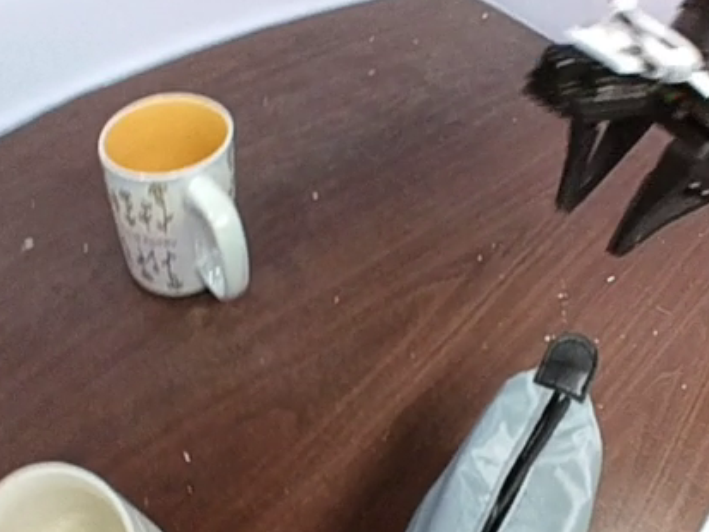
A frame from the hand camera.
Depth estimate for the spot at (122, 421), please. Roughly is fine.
35 cm

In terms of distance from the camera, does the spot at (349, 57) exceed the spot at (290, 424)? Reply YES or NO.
YES

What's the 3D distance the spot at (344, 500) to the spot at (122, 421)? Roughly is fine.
15 cm

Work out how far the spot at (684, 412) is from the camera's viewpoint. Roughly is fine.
40 cm

